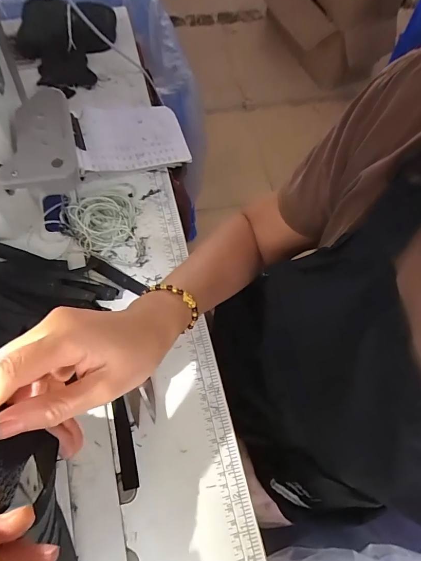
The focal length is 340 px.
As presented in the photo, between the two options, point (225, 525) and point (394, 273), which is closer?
point (394, 273)

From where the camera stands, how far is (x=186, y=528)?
0.285m

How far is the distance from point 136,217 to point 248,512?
0.341 meters

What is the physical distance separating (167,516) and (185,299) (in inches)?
7.76

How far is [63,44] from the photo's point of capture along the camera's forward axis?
1.756ft

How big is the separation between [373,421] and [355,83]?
1634mm

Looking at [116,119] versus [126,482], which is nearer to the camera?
[126,482]

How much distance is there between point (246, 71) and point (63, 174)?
1.408 m

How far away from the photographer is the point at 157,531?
0.936 ft

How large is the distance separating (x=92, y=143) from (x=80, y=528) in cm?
41.9

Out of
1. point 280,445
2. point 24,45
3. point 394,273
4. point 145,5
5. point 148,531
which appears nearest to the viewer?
point 394,273

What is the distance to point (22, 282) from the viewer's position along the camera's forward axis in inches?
13.88

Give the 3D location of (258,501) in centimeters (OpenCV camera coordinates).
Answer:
(6.9, 31.8, 46.0)

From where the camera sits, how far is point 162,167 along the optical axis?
45.6 centimetres

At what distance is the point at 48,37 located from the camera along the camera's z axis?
53.5cm

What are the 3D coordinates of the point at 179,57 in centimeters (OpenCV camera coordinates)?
(-6.5, -47.7, 79.4)

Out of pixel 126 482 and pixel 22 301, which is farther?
pixel 22 301

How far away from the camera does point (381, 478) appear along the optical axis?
0.220 m

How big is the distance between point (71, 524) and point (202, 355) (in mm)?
187

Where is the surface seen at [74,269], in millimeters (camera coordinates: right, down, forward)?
(-150, -10, 389)

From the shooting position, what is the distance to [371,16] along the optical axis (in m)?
1.320

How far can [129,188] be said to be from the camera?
44.6 cm

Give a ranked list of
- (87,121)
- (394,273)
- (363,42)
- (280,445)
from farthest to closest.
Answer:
(363,42), (87,121), (280,445), (394,273)
